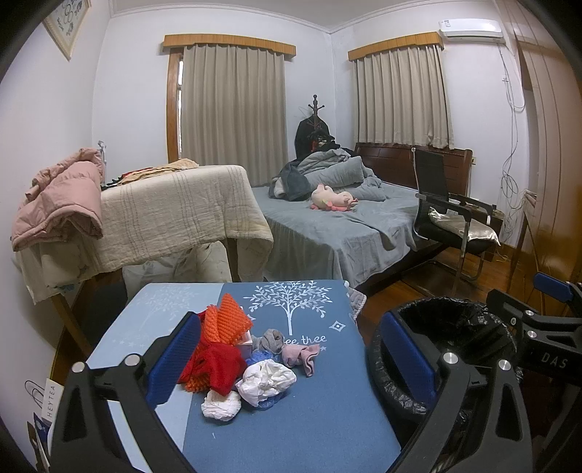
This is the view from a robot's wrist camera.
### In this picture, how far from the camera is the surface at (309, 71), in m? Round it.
2.6

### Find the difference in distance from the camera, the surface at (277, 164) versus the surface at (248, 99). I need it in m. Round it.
0.6

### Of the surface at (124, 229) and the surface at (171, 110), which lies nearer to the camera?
surface at (124, 229)

